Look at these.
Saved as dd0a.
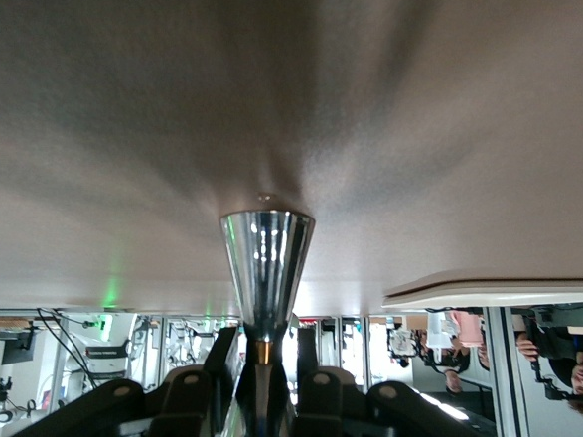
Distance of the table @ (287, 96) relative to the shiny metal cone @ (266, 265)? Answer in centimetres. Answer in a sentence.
distance from the shiny metal cone @ (266, 265) to the table @ (287, 96) is roughly 8.1 cm
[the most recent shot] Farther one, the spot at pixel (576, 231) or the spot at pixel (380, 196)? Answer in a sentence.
Out of the spot at pixel (576, 231) and the spot at pixel (380, 196), the one further from the camera is the spot at pixel (576, 231).
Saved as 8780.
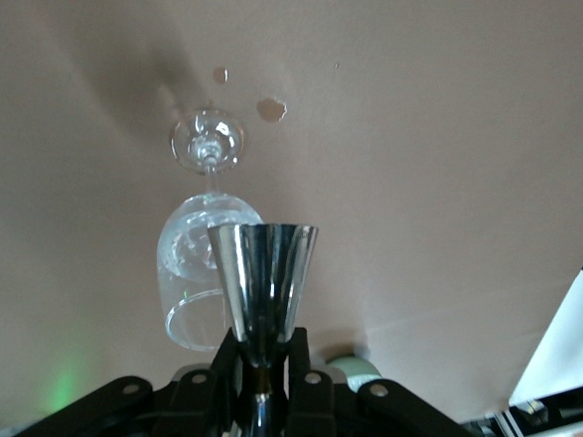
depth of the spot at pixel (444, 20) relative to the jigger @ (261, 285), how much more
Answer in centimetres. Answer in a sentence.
The front-to-back separation from the jigger @ (261, 285) back to the spot at pixel (444, 20) is 19.8 cm.
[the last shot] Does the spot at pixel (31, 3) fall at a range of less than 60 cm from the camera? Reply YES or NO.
YES.
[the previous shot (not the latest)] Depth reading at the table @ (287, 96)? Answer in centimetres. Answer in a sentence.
The table @ (287, 96) is at a depth of 7.2 cm.
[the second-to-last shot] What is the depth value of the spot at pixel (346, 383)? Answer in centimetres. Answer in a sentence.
Measured from the camera, the spot at pixel (346, 383) is 12.2 cm away.
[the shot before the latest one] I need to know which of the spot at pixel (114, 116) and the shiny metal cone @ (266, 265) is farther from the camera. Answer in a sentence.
Between the shiny metal cone @ (266, 265) and the spot at pixel (114, 116), the one that lies farther from the camera is the shiny metal cone @ (266, 265).
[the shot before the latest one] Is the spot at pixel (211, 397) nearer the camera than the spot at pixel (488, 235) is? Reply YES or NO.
YES.
